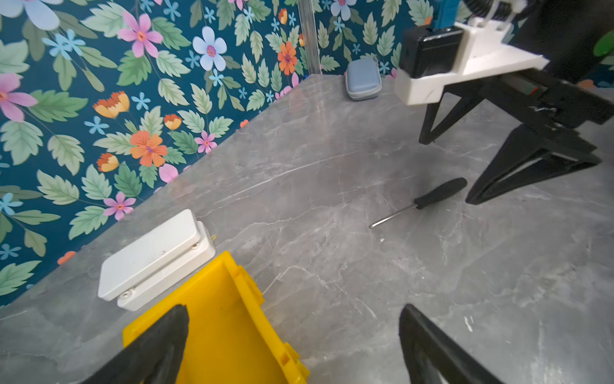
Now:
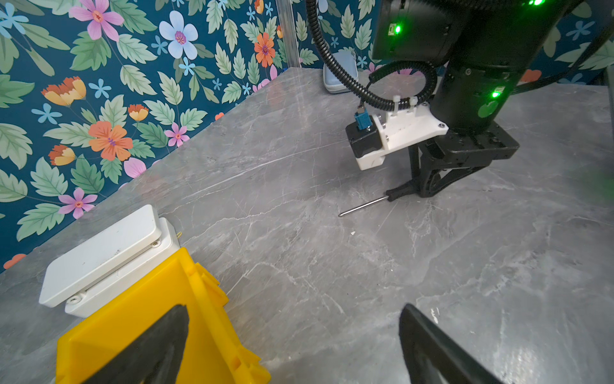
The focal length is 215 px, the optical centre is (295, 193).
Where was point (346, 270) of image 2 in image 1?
[376, 276]
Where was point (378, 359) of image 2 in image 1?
hidden
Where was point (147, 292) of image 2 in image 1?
[196, 291]
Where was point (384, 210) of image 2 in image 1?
[413, 218]
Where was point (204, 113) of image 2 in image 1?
[231, 121]
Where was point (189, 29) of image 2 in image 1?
[219, 43]
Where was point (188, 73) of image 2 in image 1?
[217, 84]
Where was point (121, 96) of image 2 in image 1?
[158, 107]
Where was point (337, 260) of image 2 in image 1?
[367, 266]
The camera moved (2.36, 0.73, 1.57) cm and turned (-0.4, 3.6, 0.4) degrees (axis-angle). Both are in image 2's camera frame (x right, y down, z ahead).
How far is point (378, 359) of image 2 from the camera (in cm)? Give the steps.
Same point in image 1: hidden, so can't triangulate
Depth ≈ 19.4 cm
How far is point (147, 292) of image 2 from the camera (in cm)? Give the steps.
Same point in image 1: (196, 291)
Lens distortion: small, but non-square pixels can throw off triangulation
Depth ≈ 20.8 cm
